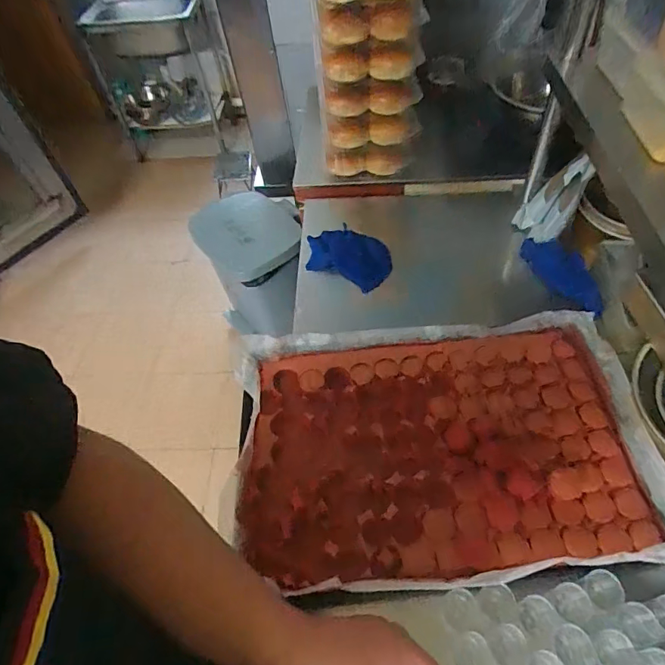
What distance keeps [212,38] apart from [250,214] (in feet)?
4.091

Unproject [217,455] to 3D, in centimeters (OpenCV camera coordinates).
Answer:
(-37.0, 40.0, 155.1)

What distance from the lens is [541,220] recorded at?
970 millimetres

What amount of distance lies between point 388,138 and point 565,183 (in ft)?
1.304

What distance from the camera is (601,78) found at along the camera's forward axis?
0.797 meters

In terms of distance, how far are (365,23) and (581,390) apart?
76.6 cm

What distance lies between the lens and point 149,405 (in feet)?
5.617

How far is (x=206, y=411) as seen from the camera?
64.98 inches

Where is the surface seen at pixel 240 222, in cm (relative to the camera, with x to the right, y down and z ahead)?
(-29.9, -36.0, 153.2)

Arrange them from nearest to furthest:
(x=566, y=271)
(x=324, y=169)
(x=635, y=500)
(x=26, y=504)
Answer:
(x=26, y=504), (x=635, y=500), (x=566, y=271), (x=324, y=169)

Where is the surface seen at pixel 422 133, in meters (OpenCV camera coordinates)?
(0.207, -0.456, 1.042)

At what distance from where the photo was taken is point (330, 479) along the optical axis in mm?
706

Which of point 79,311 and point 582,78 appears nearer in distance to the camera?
point 582,78

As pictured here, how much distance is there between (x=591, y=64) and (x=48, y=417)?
3.170 feet

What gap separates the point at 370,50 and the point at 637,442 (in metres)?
0.845

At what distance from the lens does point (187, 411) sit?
5.456ft

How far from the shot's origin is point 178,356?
1.795m

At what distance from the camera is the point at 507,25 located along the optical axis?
1207mm

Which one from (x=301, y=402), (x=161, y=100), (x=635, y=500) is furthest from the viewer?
(x=161, y=100)

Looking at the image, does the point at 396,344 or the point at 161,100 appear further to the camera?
the point at 161,100

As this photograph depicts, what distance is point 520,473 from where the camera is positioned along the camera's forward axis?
65.8cm

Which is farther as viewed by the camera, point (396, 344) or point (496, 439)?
point (396, 344)

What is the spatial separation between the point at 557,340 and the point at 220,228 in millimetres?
1146
